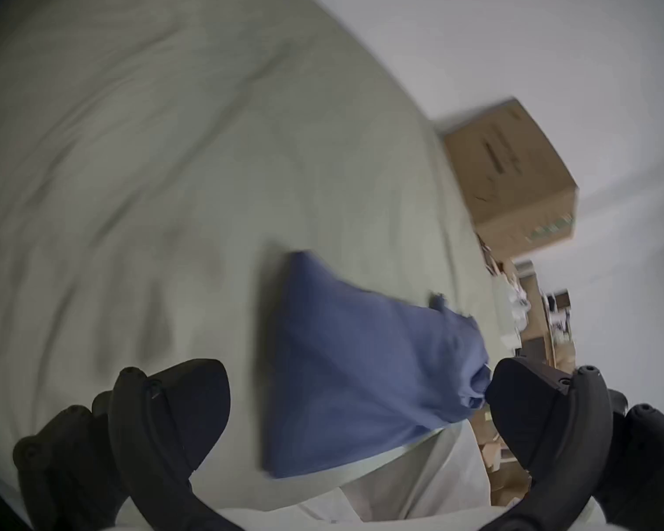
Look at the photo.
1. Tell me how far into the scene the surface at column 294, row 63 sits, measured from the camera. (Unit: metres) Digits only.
0.318
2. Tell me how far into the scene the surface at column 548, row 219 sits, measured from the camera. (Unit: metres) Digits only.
0.821
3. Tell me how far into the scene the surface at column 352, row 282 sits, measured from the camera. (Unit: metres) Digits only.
0.259
